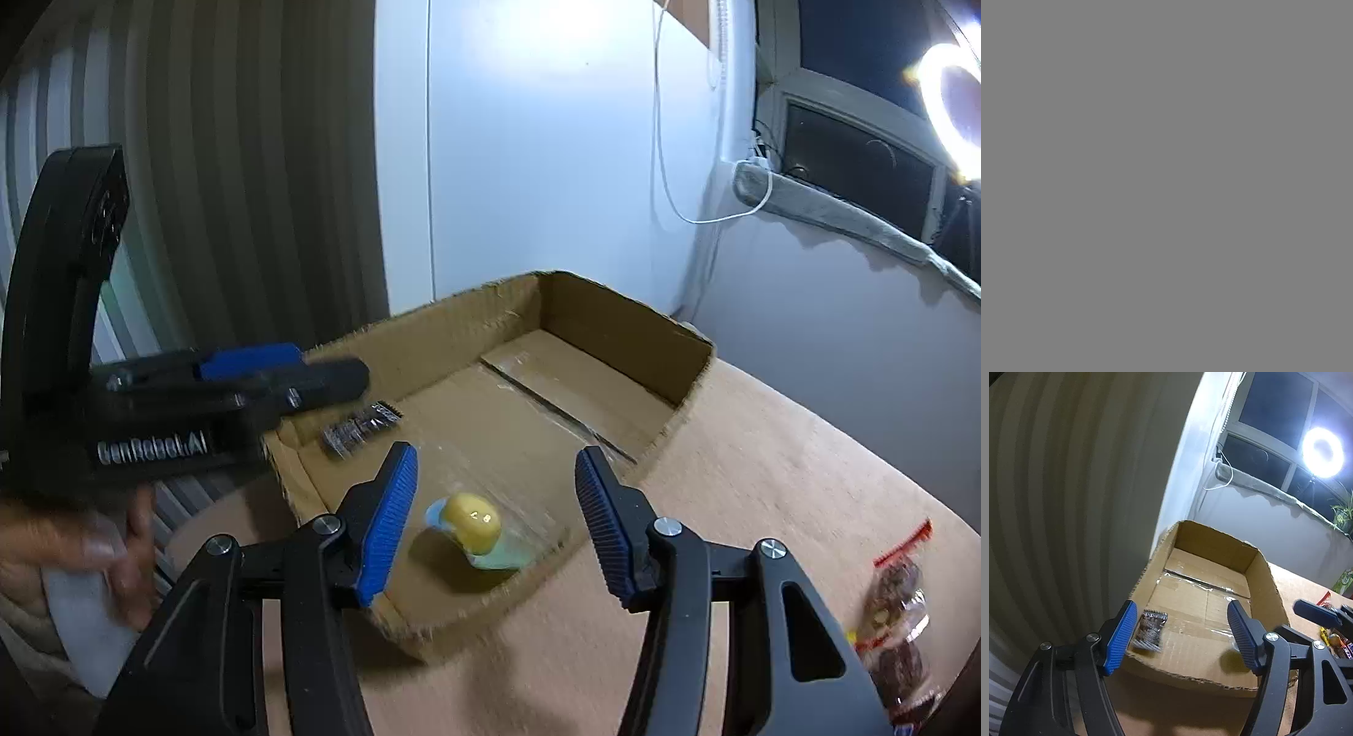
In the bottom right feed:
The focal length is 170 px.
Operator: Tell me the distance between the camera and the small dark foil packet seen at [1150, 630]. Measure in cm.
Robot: Approx. 16.2 cm
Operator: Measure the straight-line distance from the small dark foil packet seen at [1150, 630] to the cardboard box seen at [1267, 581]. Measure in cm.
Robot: Approx. 18.8 cm
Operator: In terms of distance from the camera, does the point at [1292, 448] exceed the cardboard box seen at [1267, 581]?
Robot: Yes
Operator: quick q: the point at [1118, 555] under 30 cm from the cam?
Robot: Yes
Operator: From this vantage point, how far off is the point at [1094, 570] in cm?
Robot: Approx. 21.3 cm
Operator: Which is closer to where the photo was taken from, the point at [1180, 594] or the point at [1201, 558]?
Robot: The point at [1180, 594]
